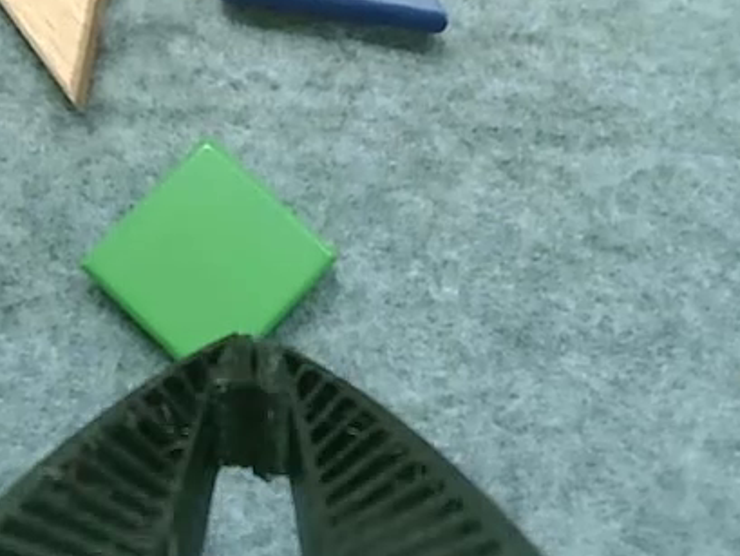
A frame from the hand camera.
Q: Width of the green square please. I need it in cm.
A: Something like 3.5 centimeters.
